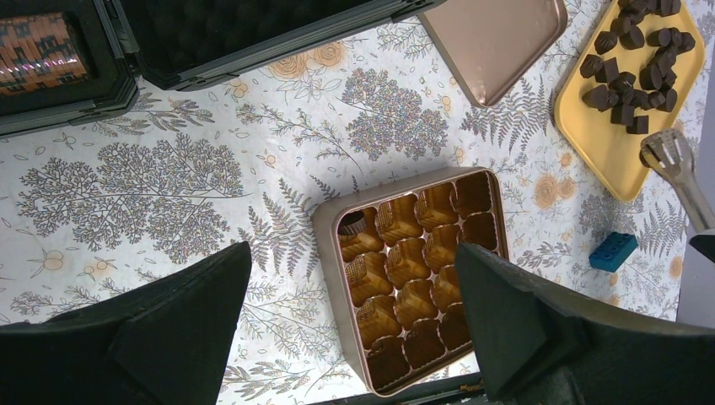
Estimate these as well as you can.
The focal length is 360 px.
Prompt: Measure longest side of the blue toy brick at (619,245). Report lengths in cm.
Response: 7 centimetres

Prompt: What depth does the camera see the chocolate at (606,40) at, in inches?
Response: 19 inches

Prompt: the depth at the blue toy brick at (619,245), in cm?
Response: 52 centimetres

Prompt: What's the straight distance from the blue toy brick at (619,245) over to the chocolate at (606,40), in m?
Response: 0.28 metres

